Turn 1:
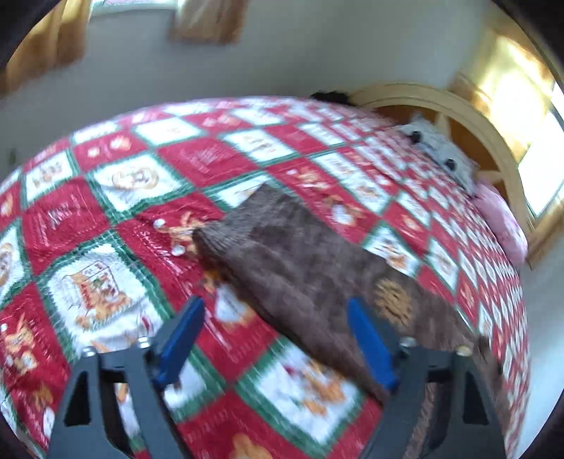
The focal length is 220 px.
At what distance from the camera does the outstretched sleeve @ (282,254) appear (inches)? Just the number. 7.2
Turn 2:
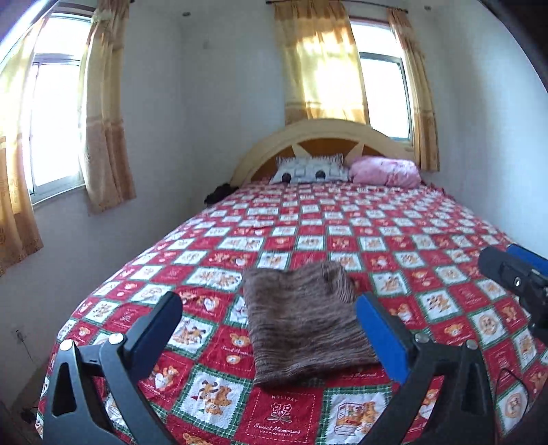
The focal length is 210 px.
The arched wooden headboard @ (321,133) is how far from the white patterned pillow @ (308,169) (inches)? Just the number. 16.3
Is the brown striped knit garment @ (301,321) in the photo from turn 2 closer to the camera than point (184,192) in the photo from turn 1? nope
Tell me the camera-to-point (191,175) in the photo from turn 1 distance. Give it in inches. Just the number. 8.2
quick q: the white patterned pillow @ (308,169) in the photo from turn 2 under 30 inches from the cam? nope
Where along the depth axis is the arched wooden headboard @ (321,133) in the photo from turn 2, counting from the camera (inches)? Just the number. 63.8
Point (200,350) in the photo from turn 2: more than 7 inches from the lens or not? yep
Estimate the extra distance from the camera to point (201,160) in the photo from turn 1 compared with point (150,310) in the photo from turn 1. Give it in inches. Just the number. 4.4
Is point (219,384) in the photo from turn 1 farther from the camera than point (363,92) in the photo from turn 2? nope
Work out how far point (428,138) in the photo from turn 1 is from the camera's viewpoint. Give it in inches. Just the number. 36.2
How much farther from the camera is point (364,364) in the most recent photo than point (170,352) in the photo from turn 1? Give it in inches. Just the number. 6.1
